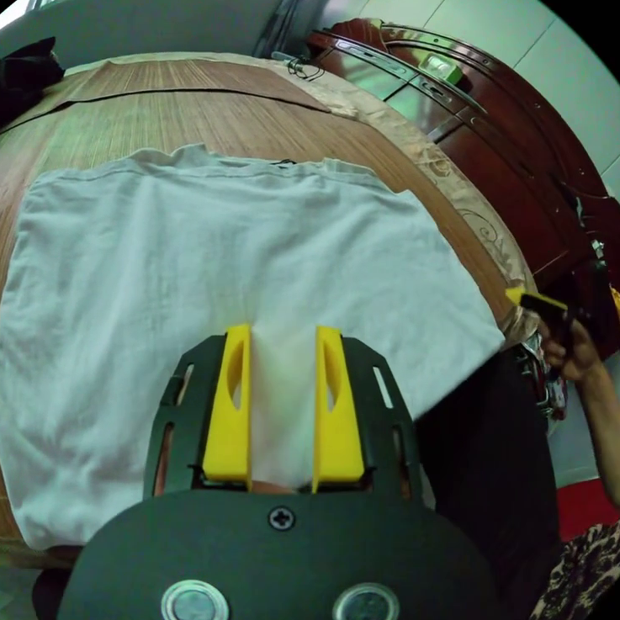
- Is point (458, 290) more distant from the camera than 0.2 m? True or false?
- True
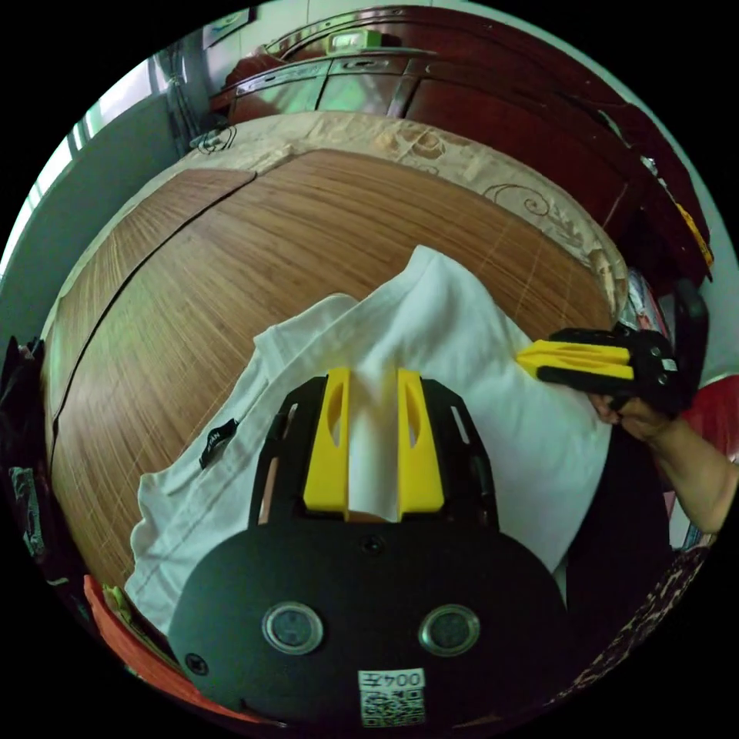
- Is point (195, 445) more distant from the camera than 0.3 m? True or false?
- False
